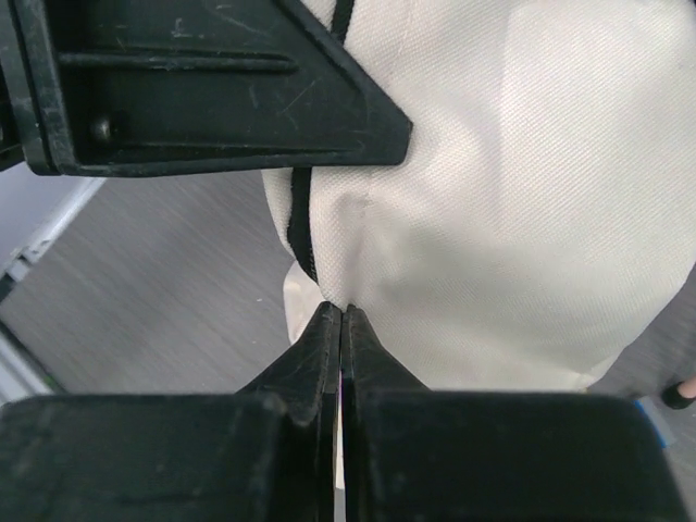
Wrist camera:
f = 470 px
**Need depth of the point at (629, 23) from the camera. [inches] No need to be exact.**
About 5 inches from the camera.

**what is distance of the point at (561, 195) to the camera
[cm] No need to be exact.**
Roughly 13 centimeters.

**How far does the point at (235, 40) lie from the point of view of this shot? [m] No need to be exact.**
About 0.10 meters.

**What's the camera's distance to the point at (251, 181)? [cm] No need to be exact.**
Close to 55 centimeters.

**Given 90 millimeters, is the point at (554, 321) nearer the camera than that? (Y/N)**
N

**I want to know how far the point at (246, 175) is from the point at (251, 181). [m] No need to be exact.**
About 0.01 meters, straight-line.

